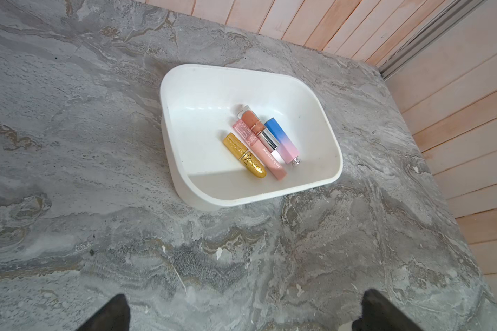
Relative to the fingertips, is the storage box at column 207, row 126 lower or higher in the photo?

The storage box at column 207, row 126 is higher in the photo.

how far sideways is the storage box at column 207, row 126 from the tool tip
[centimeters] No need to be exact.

That's 5cm to the left.

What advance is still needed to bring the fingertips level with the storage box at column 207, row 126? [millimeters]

Still 257mm.

